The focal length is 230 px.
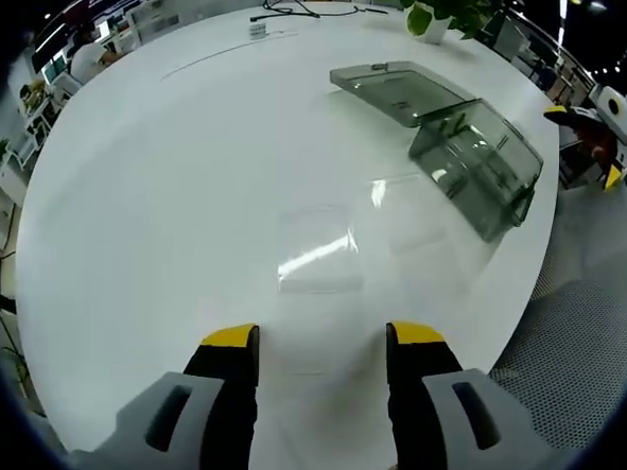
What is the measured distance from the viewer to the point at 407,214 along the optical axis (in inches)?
6.43

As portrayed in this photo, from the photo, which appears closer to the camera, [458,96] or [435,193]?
[435,193]

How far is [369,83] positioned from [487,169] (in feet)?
0.552

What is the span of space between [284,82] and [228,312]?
26.3cm

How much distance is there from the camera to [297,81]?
234 millimetres

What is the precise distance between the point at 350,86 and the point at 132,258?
25.7 centimetres

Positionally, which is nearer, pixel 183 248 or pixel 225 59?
pixel 183 248

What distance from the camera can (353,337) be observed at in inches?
5.01

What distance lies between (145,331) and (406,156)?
265 mm

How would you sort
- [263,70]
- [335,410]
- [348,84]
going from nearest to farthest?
1. [335,410]
2. [348,84]
3. [263,70]

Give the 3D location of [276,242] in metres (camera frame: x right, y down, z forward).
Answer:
(-0.025, 0.005, 0.150)

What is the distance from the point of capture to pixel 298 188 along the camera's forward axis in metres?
0.168

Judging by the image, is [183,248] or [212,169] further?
[212,169]

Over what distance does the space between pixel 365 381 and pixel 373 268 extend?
2.99 inches

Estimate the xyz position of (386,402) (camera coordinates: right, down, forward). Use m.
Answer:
(0.046, 0.109, 0.109)

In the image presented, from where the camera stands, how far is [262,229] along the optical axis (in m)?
0.153

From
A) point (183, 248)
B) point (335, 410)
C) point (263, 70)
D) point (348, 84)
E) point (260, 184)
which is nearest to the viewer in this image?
point (335, 410)

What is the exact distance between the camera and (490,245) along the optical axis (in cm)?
15.6

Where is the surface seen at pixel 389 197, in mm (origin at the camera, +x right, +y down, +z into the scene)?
(61, -29, 168)

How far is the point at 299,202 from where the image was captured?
0.535ft

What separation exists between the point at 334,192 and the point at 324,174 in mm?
19

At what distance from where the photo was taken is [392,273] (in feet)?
0.474

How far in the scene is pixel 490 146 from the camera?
0.212 m
